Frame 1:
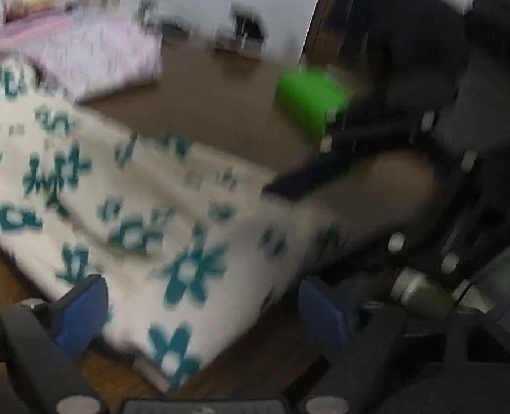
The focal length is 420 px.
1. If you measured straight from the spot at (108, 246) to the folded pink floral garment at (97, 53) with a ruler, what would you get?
The actual distance between the spot at (108, 246) and the folded pink floral garment at (97, 53) is close to 0.297 metres.
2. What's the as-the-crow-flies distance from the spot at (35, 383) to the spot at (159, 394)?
The Euclidean distance from the spot at (35, 383) to the spot at (159, 394) measures 0.115 metres.
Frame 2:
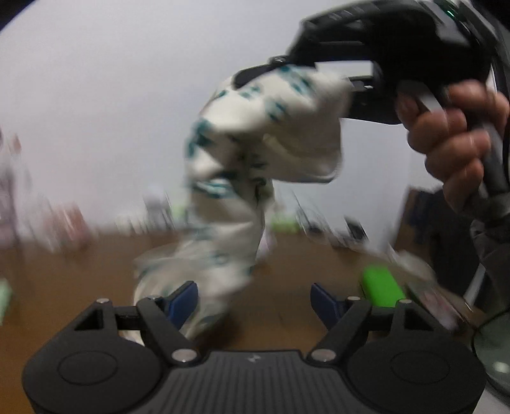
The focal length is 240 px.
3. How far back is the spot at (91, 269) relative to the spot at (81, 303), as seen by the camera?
The range offset of the spot at (91, 269) beyond the spot at (81, 303) is 0.119 metres.
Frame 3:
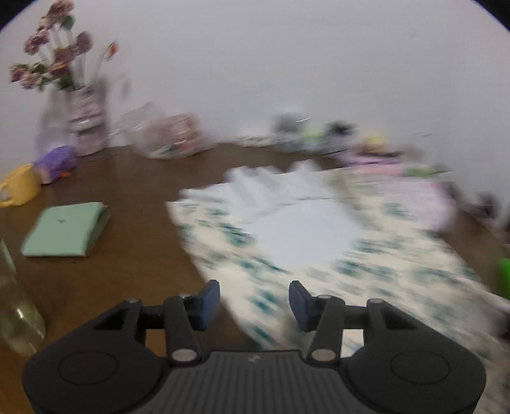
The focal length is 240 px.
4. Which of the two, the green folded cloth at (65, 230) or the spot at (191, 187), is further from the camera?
Given the green folded cloth at (65, 230) and the spot at (191, 187), the farther one from the lens is the spot at (191, 187).
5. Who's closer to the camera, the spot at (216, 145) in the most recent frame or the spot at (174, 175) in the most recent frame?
Weighing the spot at (216, 145) in the most recent frame against the spot at (174, 175) in the most recent frame for camera distance, the nearer is the spot at (174, 175) in the most recent frame.
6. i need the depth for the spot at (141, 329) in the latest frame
The depth of the spot at (141, 329) in the latest frame is 0.077 metres.
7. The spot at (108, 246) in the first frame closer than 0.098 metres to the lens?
No
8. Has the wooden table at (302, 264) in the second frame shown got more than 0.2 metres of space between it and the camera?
Yes
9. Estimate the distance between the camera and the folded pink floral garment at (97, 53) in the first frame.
From where the picture was taken, the folded pink floral garment at (97, 53) in the first frame is about 0.424 metres away.
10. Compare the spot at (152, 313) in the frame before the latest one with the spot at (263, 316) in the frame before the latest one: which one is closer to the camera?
Comparing how far the spot at (152, 313) in the frame before the latest one and the spot at (263, 316) in the frame before the latest one are from the camera, the nearer is the spot at (152, 313) in the frame before the latest one.
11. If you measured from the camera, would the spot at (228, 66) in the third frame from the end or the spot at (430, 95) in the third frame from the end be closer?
Between the spot at (228, 66) in the third frame from the end and the spot at (430, 95) in the third frame from the end, the one more in the foreground is the spot at (430, 95) in the third frame from the end.
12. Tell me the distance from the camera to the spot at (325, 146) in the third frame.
The spot at (325, 146) in the third frame lies at roughly 0.638 metres from the camera.
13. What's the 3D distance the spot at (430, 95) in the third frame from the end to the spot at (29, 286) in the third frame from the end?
The distance separating the spot at (430, 95) in the third frame from the end and the spot at (29, 286) in the third frame from the end is roughly 0.236 metres.
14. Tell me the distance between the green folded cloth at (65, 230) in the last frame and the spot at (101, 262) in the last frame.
Going straight from the green folded cloth at (65, 230) in the last frame to the spot at (101, 262) in the last frame covers 0.098 metres.
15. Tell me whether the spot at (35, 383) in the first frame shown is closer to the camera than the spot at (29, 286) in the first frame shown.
Yes
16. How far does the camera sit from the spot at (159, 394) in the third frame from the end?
Seen from the camera, the spot at (159, 394) in the third frame from the end lies at a depth of 0.167 metres.
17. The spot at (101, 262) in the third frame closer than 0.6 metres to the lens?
Yes
